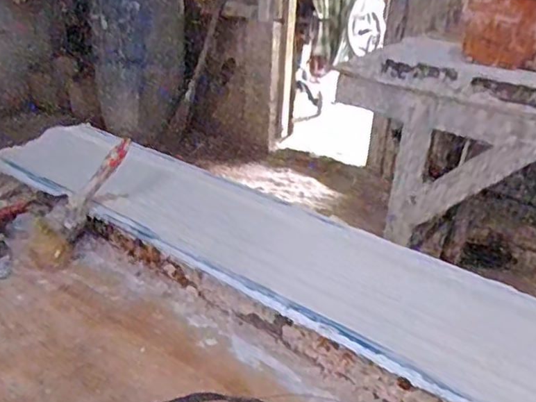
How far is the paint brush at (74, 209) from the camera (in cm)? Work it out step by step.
Opposite edges: (120, 139), (48, 269)
Actual span across the line of sight ≈ 20.6 cm
Apparent span = √((120 - 48)² + (269 - 139)²) = 149 px
Focal length ≈ 560 px
Depth = focal length · actual span / apparent span = 560 · 20.6 / 149 = 77.4 cm
